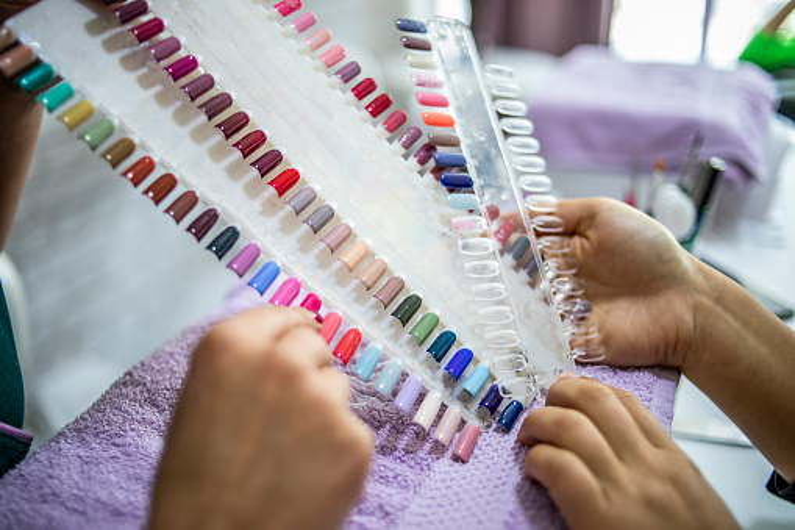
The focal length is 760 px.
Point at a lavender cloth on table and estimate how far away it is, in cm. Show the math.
Pixel: (653, 114)
Endpoints: (531, 108), (769, 121)
Size in pixels = √((769 − 531)² + (121 − 108)²) = 238 px
True size ≈ 33.0 cm
Depth = focal length × true size / size in pixels = 760 × 33.0 / 238 = 105.4 cm
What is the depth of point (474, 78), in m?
0.583
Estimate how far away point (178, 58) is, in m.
0.506
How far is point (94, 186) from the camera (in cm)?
85.1
